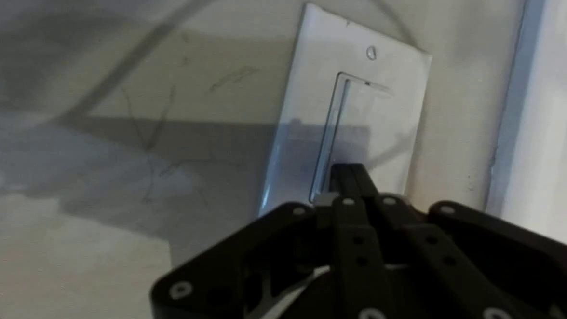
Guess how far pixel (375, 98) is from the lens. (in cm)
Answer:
18.3 cm
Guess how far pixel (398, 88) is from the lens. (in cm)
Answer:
18.9 cm
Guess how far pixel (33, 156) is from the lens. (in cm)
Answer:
13.7 cm
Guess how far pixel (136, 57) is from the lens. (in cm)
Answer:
14.7 cm
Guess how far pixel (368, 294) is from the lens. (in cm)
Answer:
7.5 cm
